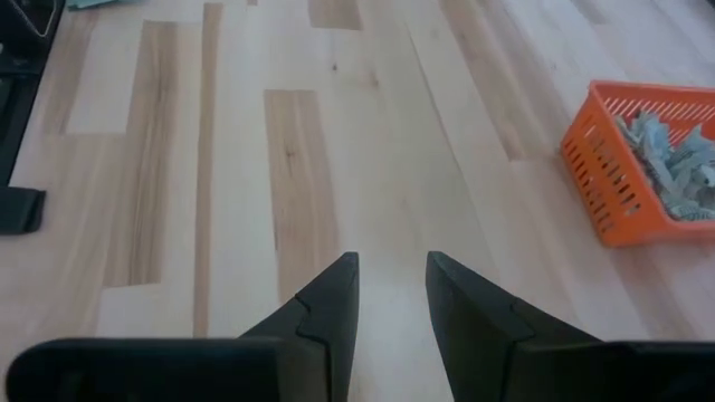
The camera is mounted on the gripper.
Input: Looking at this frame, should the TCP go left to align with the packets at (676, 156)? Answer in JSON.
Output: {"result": false}
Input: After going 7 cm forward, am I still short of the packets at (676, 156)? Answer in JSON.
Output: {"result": true}
